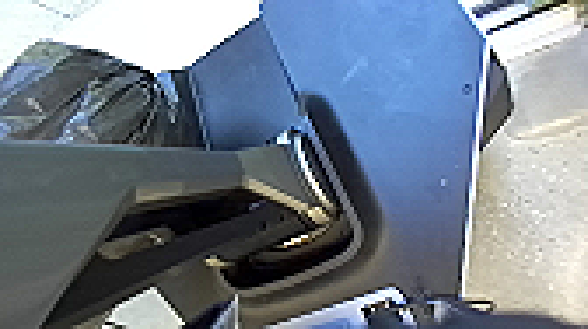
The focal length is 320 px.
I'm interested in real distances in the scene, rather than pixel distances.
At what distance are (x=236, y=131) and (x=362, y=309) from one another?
327 mm

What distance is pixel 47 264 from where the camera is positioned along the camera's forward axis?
0.117m

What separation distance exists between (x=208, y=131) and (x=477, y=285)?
0.571 meters

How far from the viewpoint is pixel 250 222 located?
27.3 centimetres

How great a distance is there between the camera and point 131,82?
0.381 m

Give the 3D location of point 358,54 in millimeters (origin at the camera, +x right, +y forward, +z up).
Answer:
(89, 431, 151)

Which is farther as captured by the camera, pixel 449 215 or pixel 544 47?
pixel 544 47

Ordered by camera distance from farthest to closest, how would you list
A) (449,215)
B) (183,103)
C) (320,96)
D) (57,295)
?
(183,103), (320,96), (449,215), (57,295)

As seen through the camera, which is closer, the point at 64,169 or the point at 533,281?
the point at 64,169

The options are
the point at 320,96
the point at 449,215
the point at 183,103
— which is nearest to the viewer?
the point at 449,215

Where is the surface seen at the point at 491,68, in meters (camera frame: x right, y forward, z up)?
(0.234, 0.371, 0.114)

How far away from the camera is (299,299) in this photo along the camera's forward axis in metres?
0.403

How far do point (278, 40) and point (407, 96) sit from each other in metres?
0.213

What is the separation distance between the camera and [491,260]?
585 mm

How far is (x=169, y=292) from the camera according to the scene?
504 mm

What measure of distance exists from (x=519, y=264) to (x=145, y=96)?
2.237ft

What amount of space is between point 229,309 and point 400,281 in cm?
30.6

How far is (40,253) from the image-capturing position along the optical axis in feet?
0.381

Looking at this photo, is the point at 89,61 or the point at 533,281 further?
the point at 533,281

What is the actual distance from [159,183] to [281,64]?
1.208 feet

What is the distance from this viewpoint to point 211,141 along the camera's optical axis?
1.796ft

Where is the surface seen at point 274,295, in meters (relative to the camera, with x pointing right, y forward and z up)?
(-0.024, 0.416, -0.173)

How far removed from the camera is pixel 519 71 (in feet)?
1.958
